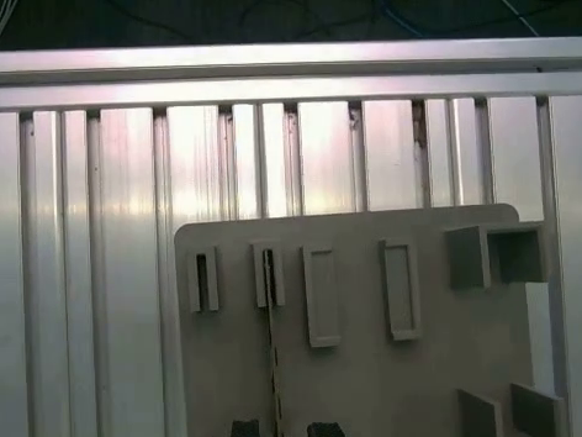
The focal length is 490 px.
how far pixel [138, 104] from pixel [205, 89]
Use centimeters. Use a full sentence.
The straight-line distance between pixel [138, 104] and pixel [205, 89] is 4.1 cm.

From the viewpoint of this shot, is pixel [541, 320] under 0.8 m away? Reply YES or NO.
YES

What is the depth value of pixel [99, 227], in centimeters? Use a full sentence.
Along the camera's viewing axis, pixel [99, 227] is 28.4 cm out.

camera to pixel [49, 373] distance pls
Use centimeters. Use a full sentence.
In camera coordinates, pixel [49, 373] has a depth of 26.9 cm.

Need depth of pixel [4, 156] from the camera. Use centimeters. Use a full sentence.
The z-distance from the camera to pixel [4, 156] is 28.0 cm.

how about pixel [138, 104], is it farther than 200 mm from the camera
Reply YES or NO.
YES

